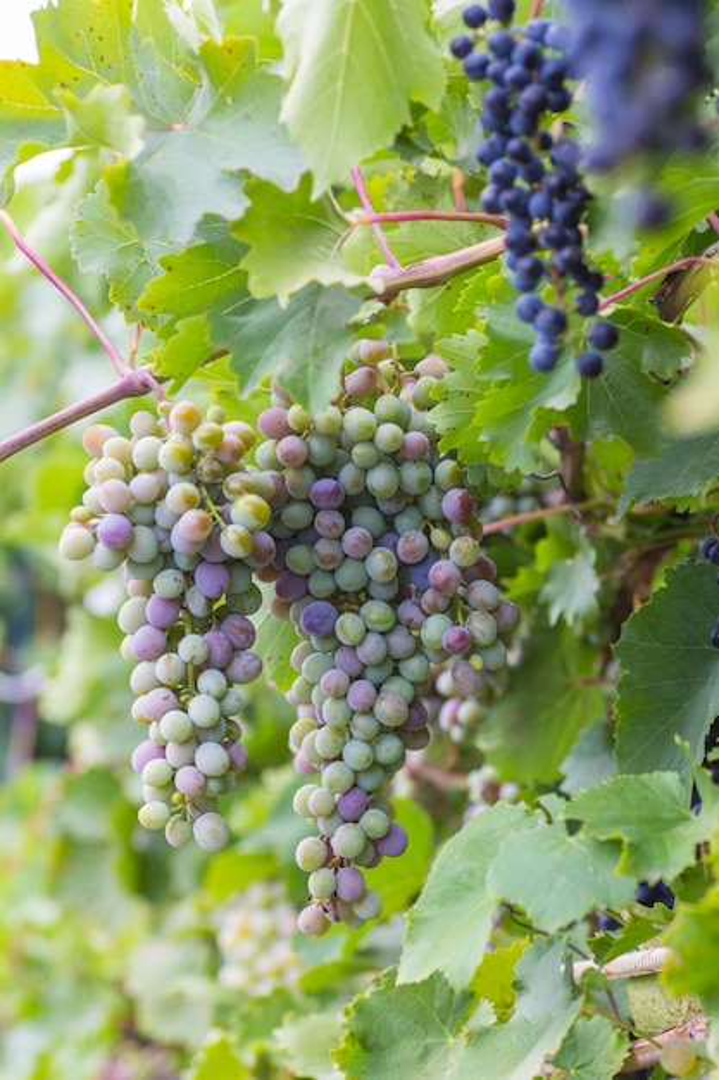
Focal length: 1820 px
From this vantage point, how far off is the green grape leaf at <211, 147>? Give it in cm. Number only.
67.8
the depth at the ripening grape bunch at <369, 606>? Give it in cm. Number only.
72.2
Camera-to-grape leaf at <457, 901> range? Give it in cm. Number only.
70.2
